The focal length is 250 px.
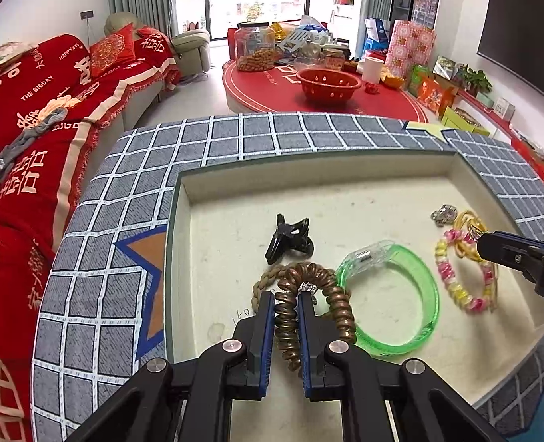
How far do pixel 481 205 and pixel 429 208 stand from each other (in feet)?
0.236

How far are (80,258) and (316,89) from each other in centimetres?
60.5

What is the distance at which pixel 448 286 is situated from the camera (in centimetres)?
14.5

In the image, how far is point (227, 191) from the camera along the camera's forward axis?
0.202 metres

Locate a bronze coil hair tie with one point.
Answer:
[320,281]

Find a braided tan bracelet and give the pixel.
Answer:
(262, 281)

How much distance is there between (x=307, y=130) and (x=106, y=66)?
6.079 feet

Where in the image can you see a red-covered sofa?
(24,122)

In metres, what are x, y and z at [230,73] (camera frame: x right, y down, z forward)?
(-0.169, -0.580, 0.839)

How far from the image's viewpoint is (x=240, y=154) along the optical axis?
0.256 m

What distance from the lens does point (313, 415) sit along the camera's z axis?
0.335 feet

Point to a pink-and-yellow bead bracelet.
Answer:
(460, 281)

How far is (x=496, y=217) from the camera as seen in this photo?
0.560 feet

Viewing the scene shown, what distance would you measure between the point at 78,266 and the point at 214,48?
4183 mm

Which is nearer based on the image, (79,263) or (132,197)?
(79,263)

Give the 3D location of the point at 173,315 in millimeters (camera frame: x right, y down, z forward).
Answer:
(-54, 50, 118)

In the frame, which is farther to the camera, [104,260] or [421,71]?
[421,71]

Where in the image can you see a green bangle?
[396, 301]

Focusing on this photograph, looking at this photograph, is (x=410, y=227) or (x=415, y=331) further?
(x=410, y=227)

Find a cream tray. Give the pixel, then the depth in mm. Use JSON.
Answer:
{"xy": [324, 170], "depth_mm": 206}

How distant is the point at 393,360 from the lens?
118 mm

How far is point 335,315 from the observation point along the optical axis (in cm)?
11.4

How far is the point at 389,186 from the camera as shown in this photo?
21.7cm
